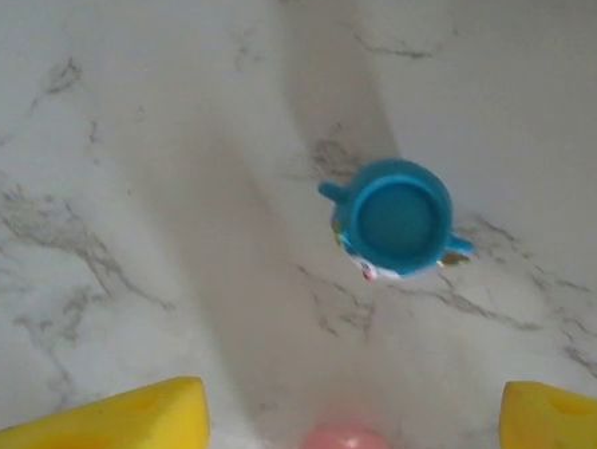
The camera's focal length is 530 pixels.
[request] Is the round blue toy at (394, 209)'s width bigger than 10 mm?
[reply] yes
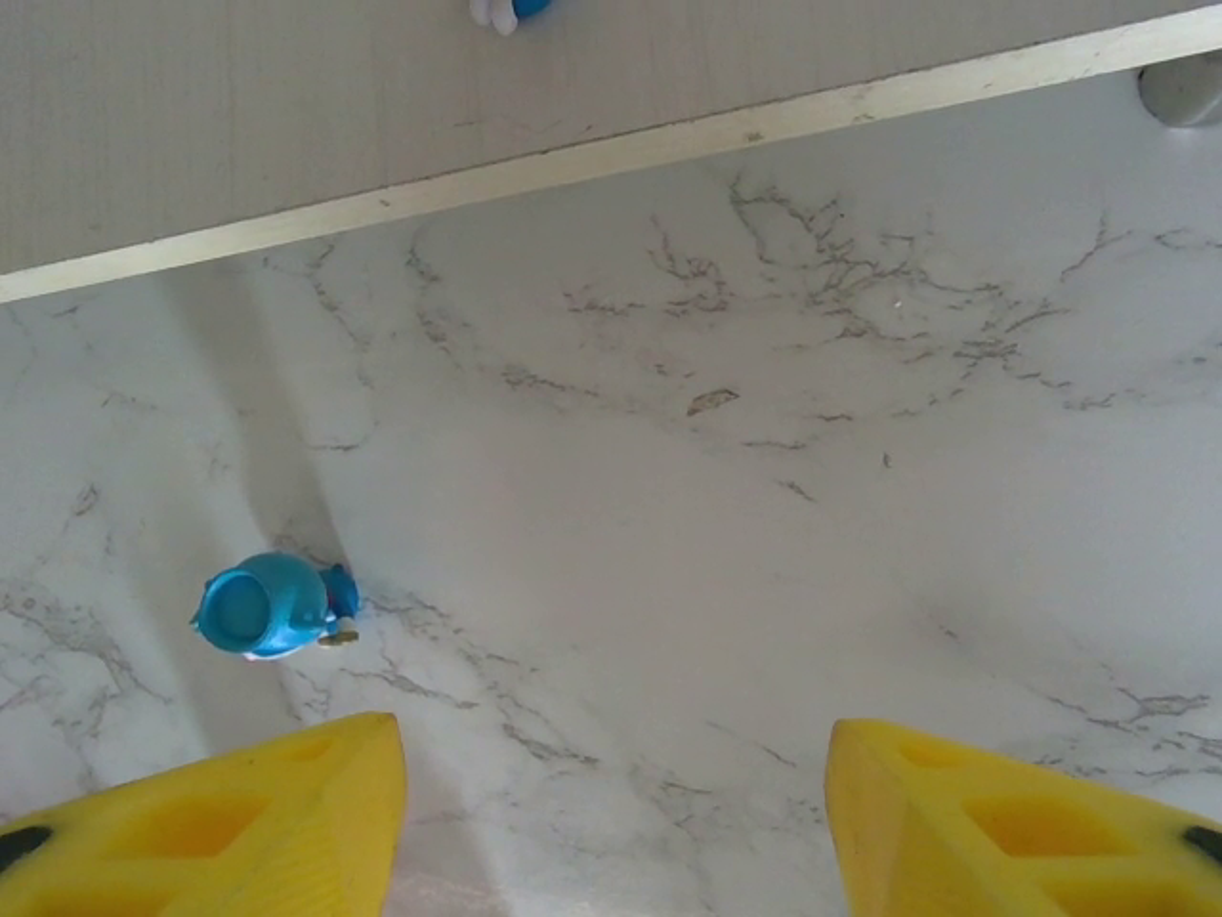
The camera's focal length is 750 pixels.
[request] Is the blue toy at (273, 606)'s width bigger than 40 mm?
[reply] no
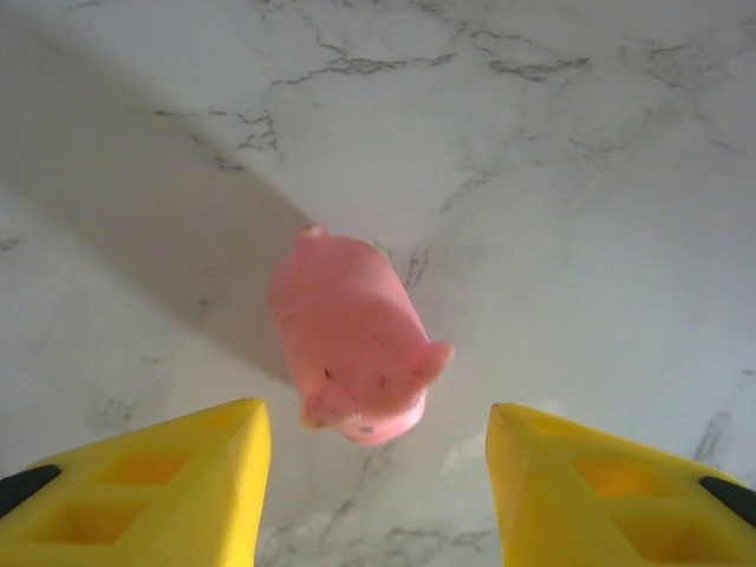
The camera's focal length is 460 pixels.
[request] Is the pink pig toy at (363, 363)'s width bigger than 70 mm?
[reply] no
